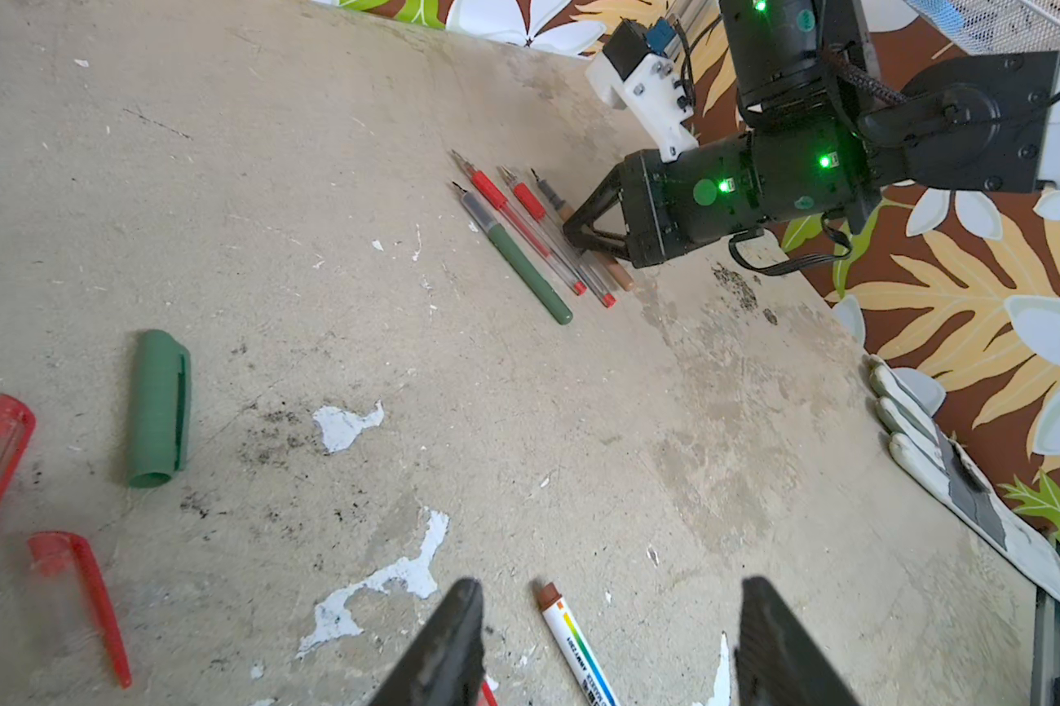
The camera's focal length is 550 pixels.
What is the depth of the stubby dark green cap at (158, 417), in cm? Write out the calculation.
Real span ~ 5.6 cm
Edge pixels: (155, 486), (163, 331)
Span in pixels = sqrt((163 - 155)**2 + (486 - 331)**2) = 155 px
Distance = focal length * real span / span in pixels = 550 * 5.6 / 155 = 19.9 cm
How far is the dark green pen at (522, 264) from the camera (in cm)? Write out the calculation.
Real span ~ 12.8 cm
Edge pixels: (454, 182), (569, 321)
Span in pixels = sqrt((569 - 454)**2 + (321 - 182)**2) = 180 px
Distance = focal length * real span / span in pixels = 550 * 12.8 / 180 = 39.1 cm
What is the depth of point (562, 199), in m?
0.46
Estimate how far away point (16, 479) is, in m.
0.18
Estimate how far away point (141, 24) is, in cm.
31.9
